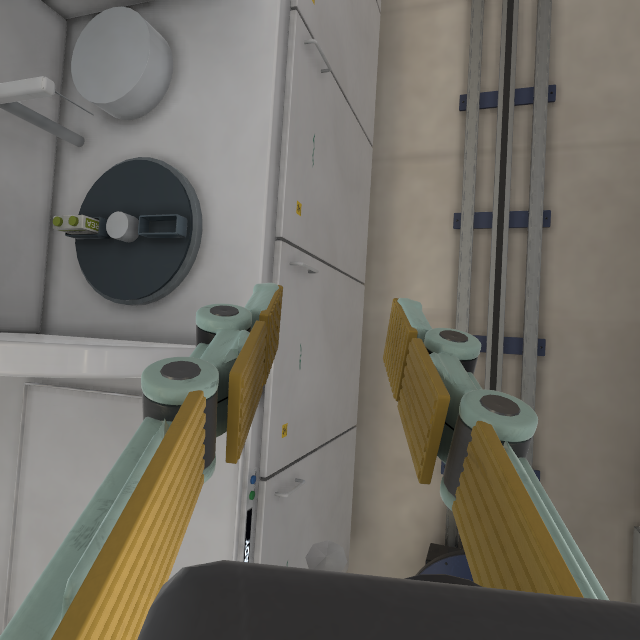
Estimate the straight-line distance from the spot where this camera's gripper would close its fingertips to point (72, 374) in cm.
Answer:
60.7

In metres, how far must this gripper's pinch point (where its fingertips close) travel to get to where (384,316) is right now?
1.63

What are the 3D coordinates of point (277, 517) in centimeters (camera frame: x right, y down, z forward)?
(-9.6, 44.6, 106.7)

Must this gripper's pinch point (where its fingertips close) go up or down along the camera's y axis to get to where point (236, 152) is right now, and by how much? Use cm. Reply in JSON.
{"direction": "up", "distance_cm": 37.1}

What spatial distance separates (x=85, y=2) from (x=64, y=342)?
0.91 metres

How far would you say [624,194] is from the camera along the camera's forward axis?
157.4 centimetres

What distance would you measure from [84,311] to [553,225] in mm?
1497

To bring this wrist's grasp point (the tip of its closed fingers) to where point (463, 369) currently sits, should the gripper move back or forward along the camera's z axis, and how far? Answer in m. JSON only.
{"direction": "back", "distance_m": 0.045}

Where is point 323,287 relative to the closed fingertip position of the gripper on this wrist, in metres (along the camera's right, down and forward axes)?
(0.003, -0.099, 1.093)

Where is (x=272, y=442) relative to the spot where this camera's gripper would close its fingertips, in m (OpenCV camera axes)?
(-0.109, 0.256, 0.818)

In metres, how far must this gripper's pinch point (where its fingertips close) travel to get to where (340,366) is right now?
1.29

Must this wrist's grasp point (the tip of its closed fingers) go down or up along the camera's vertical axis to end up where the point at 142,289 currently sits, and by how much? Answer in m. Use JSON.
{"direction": "up", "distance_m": 0.077}

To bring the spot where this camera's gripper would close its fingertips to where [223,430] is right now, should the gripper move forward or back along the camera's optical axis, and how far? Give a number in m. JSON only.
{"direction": "back", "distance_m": 0.048}

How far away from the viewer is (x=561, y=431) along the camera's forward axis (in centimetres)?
159.2

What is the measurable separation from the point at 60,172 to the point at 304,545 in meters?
1.14

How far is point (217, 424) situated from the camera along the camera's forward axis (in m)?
0.15

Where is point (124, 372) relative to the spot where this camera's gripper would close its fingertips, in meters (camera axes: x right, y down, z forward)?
(-0.307, 0.071, 0.522)

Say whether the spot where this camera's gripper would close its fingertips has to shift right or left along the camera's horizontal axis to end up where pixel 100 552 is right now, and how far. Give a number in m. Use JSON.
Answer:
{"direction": "left", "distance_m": 0.041}

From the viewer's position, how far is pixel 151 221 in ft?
3.41

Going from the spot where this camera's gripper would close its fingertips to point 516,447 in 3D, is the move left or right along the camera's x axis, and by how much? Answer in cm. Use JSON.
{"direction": "right", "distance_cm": 4.6}
